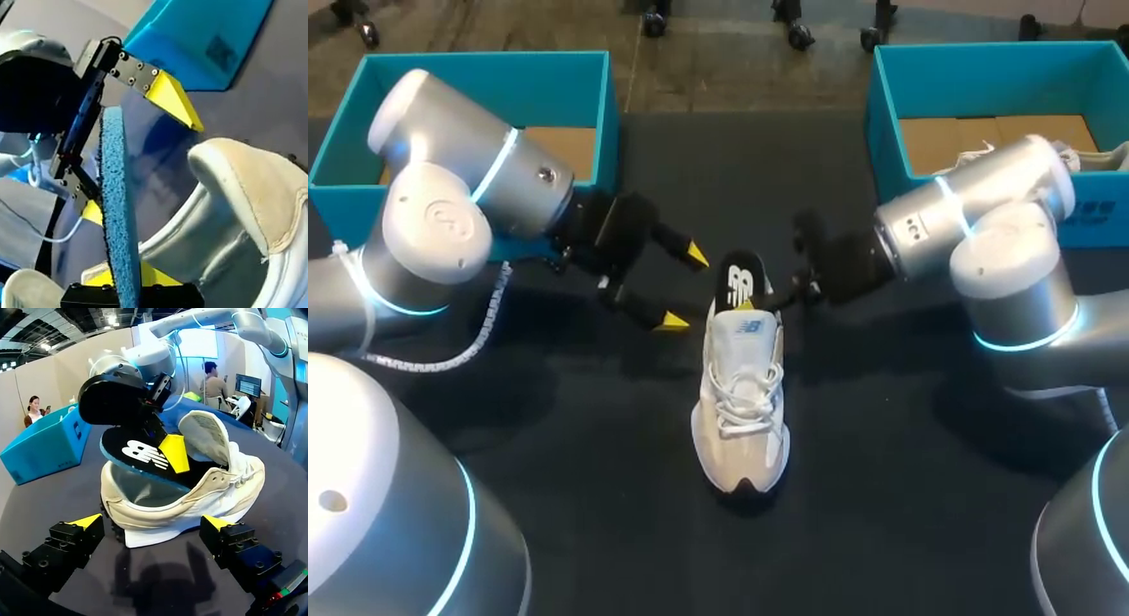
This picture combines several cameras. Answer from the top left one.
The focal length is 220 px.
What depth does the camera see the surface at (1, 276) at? 183.8 centimeters
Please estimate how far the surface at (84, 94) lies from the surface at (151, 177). 21.1 centimeters
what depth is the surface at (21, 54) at 12.8 centimeters
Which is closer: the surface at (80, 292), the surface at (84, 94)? The surface at (80, 292)
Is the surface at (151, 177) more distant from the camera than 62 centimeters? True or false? False
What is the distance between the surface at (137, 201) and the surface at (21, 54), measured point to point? 28.5 centimeters
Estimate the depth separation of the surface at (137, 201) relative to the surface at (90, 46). 20.3 centimeters
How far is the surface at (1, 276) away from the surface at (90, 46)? 292.9 centimeters
